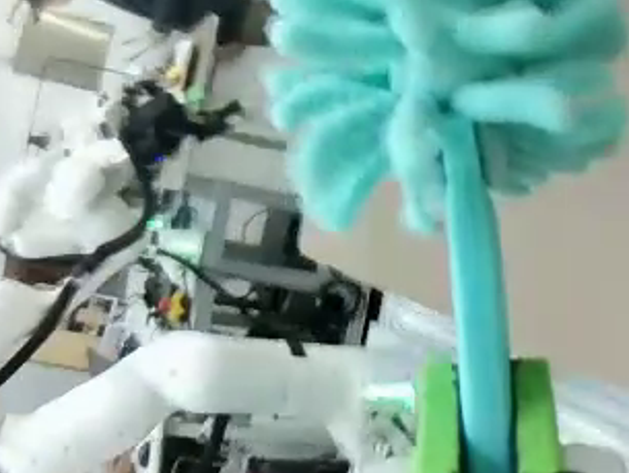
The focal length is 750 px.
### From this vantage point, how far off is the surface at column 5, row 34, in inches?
The camera is 204.2 in from the surface at column 5, row 34.

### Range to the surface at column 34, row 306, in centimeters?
Estimated at 110.8 cm.

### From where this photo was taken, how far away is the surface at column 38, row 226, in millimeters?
1204 mm.

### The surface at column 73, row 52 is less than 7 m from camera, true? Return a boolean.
True

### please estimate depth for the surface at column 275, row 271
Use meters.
The depth is 2.552 m.

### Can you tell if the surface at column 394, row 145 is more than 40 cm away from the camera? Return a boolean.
False

